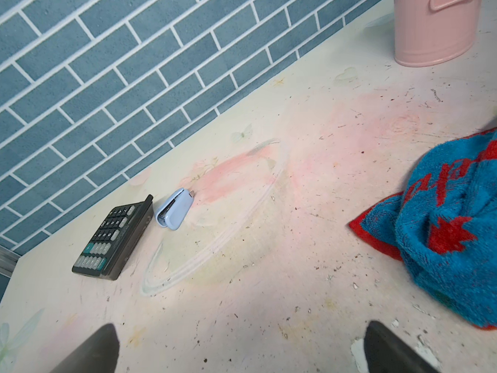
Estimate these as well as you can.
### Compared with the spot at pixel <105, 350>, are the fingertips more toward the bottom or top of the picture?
The fingertips are closer to the top edge than the spot at pixel <105, 350>.

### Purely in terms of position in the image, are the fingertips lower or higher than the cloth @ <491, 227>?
The fingertips are lower in the image.

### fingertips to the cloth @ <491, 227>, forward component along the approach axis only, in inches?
2.3 inches more.

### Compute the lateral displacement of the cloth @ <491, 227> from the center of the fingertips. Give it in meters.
That's 0.150 meters right.

